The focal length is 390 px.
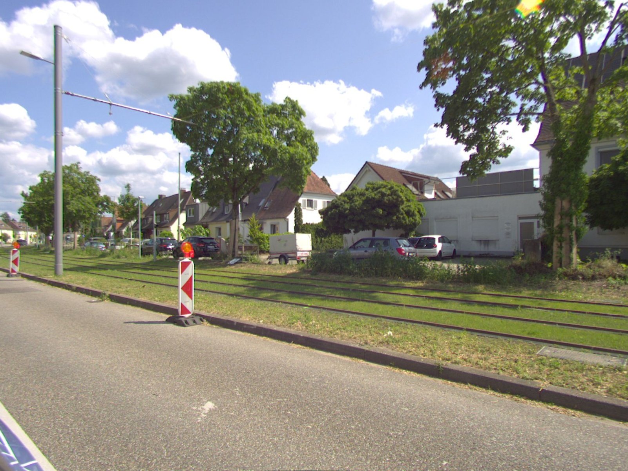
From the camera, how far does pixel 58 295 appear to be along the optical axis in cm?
1060

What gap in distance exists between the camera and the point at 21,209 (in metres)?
77.9

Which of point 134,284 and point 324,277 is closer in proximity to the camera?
point 134,284

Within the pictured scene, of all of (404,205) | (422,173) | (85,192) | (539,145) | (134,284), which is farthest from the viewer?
(85,192)

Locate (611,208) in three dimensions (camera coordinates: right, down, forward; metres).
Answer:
(13.07, -1.16, 17.42)

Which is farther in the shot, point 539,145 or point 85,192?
point 85,192

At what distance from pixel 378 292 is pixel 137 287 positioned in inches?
257

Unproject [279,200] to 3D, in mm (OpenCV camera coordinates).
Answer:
(-3760, -3756, 42947)

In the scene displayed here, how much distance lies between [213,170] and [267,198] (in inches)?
844

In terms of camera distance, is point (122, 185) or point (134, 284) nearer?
point (134, 284)

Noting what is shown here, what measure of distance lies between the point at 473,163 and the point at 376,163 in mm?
18812

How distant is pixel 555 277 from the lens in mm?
11464

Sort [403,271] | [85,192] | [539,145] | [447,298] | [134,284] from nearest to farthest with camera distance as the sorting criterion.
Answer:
[447,298], [134,284], [403,271], [539,145], [85,192]

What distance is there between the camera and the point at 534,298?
9.04 meters

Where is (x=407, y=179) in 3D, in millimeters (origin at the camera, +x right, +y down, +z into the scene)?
(8206, -4824, 34582)

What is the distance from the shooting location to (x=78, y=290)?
38.2 feet

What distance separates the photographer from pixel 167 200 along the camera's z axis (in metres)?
71.5

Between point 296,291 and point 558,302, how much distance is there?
241 inches

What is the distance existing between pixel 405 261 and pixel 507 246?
603 inches

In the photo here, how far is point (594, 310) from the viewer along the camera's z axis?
767 centimetres

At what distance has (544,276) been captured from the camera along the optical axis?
1155 cm

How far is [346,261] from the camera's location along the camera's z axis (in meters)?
16.0

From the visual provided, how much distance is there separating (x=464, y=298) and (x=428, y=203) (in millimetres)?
21377
